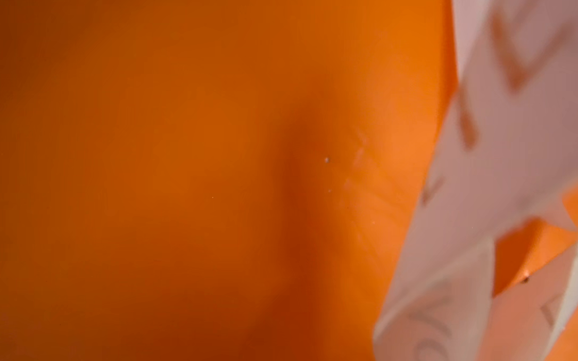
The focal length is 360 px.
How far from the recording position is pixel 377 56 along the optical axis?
101mm

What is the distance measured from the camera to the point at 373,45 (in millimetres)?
100

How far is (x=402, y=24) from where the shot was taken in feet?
0.33

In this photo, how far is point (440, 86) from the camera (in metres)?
0.10

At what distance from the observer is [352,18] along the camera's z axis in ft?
0.33
